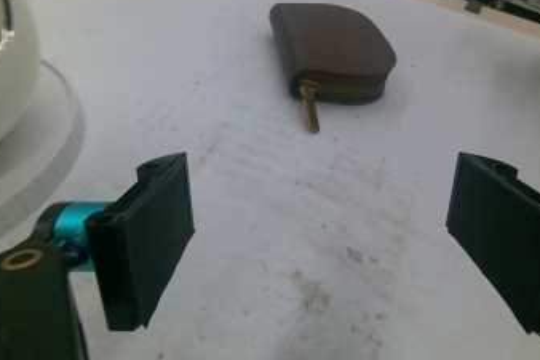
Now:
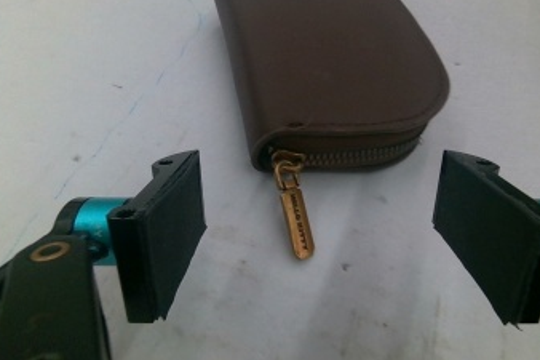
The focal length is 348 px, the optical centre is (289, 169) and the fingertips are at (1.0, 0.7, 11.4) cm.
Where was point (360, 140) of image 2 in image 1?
[346, 79]
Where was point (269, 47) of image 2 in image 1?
[300, 36]
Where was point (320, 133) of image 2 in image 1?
[326, 71]
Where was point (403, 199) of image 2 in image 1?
[370, 119]
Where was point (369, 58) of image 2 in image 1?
[355, 44]
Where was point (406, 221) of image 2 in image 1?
[371, 134]
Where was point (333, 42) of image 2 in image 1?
[335, 36]
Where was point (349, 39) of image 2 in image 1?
[344, 35]
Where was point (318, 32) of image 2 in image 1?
[327, 32]
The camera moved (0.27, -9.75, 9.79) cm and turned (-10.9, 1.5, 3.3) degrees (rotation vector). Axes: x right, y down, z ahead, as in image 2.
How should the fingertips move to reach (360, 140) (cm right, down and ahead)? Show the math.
Match in image 1: (346, 79)
Lens distortion: small
Corrected for the turn = (346, 79) rotated by (10.9, -1.5, -3.3) degrees = (333, 1)
Disparity in y = 1 − 140 = -139 px
Pixels from centre = 1 − 169 = -168 px
Depth = (focal length × move down − pixels from centre × move ahead) / disparity = (348 × (-9.75) − (-168) × 9.79) / (-139) = (-3393 − (-1644.72)) / (-139) = -1748.28 / (-139) = 12.6 cm
Right of the camera = (x − centre x) × depth / focal length = (360 − 289) × 12.6 / 348 = 2.6 cm
Down from the camera = (y − centre y) × depth / focal length = (140 − 169) × 12.6 / 348 = -1.1 cm
Offset = (right, down, depth) − fingertips = (2.6, -1.1, 12.6) − (1.0, 0.7, 11.4) = (1.6, -1.8, 1.2) cm
If I closed now, would that point be between the fingertips? no
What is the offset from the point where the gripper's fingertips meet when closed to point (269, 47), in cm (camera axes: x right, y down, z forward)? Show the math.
Match in image 1: (300, 36)
Lens distortion: small
Corrected for the turn = (300, 36) rotated by (10.9, -1.5, -3.3) degrees = (281, -47)
Disparity in y = -47 − 47 = -94 px
Pixels from centre = -47 − 169 = -216 px
Depth = (focal length × move down − pixels from centre × move ahead) / disparity = (348 × (-9.75) − (-216) × 9.79) / (-94) = (-3393 − (-2114.64)) / (-94) = -1278.36 / (-94) = 13.6 cm
Right of the camera = (x − centre x) × depth / focal length = (269 − 289) × 13.6 / 348 = -0.8 cm
Down from the camera = (y − centre y) × depth / focal length = (47 − 169) × 13.6 / 348 = -4.8 cm
Offset = (right, down, depth) − fingertips = (-0.8, -4.8, 13.6) − (1.0, 0.7, 11.4) = (-1.8, -5.5, 2.2) cm
If I closed now, would that point be between the fingertips? no
